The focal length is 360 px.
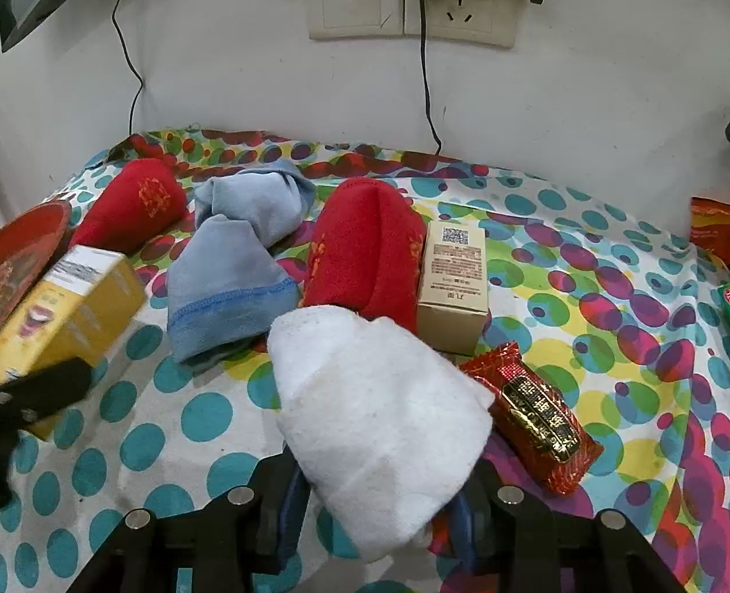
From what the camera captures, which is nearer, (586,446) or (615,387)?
(586,446)

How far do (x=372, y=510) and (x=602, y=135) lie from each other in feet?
0.991

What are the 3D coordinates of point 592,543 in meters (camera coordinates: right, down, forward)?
(0.052, 0.055, 0.054)

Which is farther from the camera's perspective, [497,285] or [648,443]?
[497,285]

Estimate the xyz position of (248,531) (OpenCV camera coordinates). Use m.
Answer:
(-0.027, 0.051, 0.063)

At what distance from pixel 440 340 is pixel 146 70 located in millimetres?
464

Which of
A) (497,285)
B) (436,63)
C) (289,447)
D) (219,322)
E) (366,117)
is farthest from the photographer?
(366,117)

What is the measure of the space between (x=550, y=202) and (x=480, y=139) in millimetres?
80

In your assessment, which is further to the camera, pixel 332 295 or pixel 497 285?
pixel 497 285

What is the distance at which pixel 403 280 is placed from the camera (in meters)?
0.124

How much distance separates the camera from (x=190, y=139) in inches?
13.55

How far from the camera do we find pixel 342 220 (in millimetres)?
125

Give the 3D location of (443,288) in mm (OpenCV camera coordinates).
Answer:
(31, -3, 140)

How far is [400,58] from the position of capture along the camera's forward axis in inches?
9.68

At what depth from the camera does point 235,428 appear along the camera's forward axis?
13.0cm

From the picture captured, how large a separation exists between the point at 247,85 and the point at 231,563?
38.2 cm

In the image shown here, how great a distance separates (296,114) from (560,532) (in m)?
0.363

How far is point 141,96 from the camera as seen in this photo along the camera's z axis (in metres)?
0.344

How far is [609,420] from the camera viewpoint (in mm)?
120

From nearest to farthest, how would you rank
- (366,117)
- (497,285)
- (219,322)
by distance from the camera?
(219,322) < (497,285) < (366,117)

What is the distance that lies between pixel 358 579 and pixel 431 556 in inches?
1.00

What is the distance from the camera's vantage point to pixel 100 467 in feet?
0.372

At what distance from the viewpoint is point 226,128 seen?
34.8 cm
